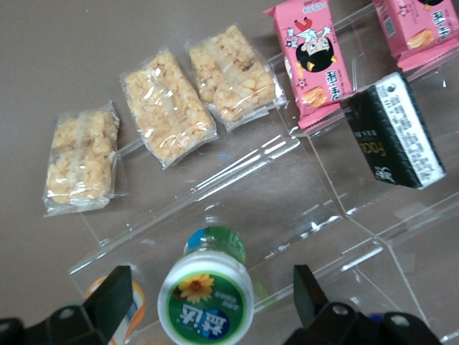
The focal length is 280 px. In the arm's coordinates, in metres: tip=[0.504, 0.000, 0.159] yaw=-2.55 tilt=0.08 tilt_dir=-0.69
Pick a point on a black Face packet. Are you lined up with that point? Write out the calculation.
Black Face packet: pixel (383, 116)
Spot straight below the gripper: (215, 268)
Error right in the picture ≈ 0.107 m
Error up in the picture ≈ 0.086 m
Picture right, in the arm's axes = (cos(yaw), sin(yaw)) = (cos(-2.55), sin(-2.55)) = (-0.830, -0.558)
Picture up, in the arm's axes = (-sin(yaw), cos(yaw)) = (0.558, -0.830)
Move = error right × picture right + error up × picture up = 0.107 × (-0.830, -0.558) + 0.086 × (0.558, -0.830) = (-0.041, -0.131) m
New position = tip + move = (0.504, 0.000) + (-0.041, -0.131) = (0.463, -0.131) m
Length of the move = √((-0.041)² + (-0.131)²) = 0.137 m
Lined up (within 0.02 m)? 0.137 ≥ 0.02, so no
